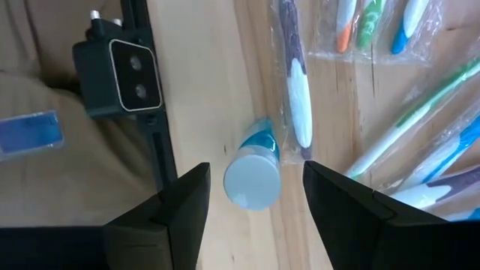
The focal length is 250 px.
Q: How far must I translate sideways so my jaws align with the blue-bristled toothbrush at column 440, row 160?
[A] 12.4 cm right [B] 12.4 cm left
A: A
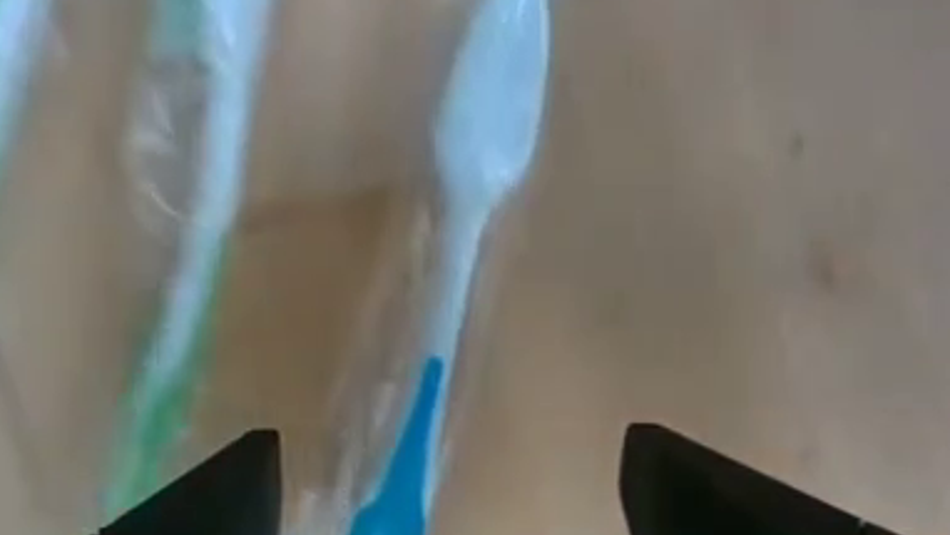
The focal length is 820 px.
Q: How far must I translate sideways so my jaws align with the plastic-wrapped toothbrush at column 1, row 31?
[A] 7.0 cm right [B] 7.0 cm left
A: B
